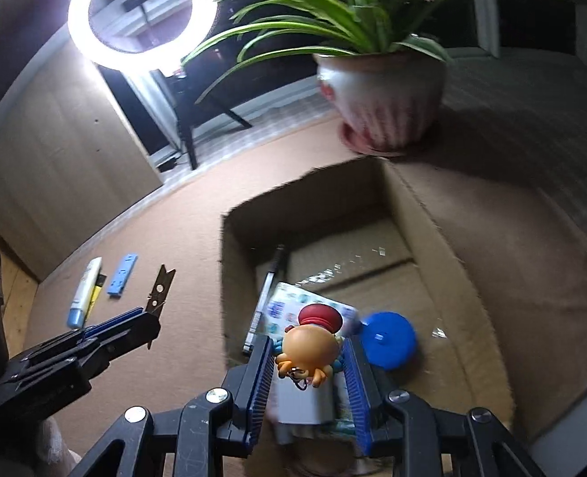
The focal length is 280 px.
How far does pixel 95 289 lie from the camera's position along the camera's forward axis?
0.408 m

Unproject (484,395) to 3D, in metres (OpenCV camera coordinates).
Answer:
(0.129, 0.102, 0.130)

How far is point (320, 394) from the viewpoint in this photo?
0.157 m

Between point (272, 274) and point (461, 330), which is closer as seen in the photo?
point (461, 330)

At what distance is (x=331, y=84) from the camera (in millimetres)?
280

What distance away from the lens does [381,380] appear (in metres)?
0.083

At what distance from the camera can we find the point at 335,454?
158mm

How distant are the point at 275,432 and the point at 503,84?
724 millimetres

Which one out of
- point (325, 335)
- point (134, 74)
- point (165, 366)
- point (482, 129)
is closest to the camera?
point (325, 335)

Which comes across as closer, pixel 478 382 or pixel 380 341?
pixel 478 382

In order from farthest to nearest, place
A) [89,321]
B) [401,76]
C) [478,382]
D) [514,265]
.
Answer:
[89,321]
[401,76]
[514,265]
[478,382]

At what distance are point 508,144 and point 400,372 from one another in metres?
0.356

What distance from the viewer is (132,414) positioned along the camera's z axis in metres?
0.060

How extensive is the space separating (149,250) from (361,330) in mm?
355

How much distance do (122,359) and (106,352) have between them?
9.19 inches

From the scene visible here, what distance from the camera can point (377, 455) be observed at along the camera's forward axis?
5.9 cm

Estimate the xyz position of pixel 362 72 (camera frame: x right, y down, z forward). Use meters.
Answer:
(0.068, -0.176, 0.244)

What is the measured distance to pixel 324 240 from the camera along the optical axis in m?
0.284

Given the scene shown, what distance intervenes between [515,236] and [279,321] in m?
0.250

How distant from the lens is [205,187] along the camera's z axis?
45.1 centimetres

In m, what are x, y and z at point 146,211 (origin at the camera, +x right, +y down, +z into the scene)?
(-0.288, -0.060, 0.487)

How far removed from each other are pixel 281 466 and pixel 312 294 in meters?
0.144

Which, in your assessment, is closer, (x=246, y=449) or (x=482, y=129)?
(x=246, y=449)
